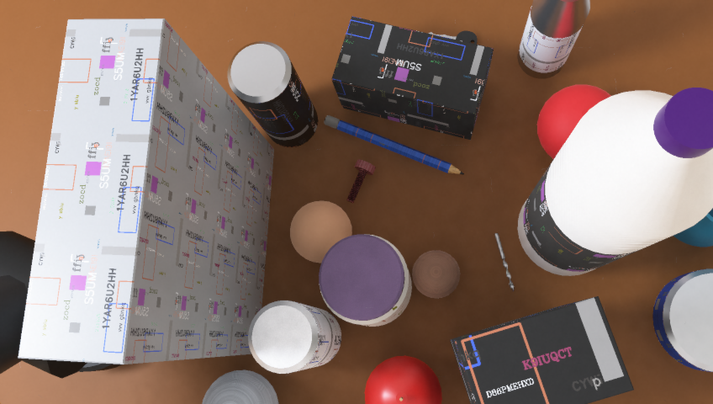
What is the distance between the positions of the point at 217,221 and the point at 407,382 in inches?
7.97

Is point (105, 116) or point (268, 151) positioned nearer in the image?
point (105, 116)

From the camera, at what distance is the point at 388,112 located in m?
0.626

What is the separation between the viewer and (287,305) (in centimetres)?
48.9

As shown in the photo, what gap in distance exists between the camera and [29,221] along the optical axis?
67.0 centimetres

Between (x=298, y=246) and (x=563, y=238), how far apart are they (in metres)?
0.233

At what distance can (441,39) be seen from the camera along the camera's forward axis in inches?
22.77

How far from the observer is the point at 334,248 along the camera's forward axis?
521 millimetres

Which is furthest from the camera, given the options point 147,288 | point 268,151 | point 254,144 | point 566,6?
point 268,151

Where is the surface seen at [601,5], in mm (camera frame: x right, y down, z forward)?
(240, -193, 648)

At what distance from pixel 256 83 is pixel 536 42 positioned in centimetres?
24.6

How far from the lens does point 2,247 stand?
515mm

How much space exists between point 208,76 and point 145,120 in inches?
3.88

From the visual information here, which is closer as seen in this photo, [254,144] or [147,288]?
[147,288]

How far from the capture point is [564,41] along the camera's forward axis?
56.1 centimetres

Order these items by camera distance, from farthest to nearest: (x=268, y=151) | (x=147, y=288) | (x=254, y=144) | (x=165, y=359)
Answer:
(x=268, y=151) → (x=254, y=144) → (x=165, y=359) → (x=147, y=288)

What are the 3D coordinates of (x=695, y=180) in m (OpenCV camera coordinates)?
(0.174, -0.011, 0.339)

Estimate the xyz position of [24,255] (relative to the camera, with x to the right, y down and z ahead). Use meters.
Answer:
(-0.258, 0.041, 0.513)

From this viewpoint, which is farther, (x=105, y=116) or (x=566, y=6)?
(x=566, y=6)

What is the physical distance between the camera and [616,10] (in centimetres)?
64.5

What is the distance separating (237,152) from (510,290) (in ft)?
0.901

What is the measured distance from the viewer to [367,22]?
1.935 feet

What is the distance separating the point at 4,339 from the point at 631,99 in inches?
17.15
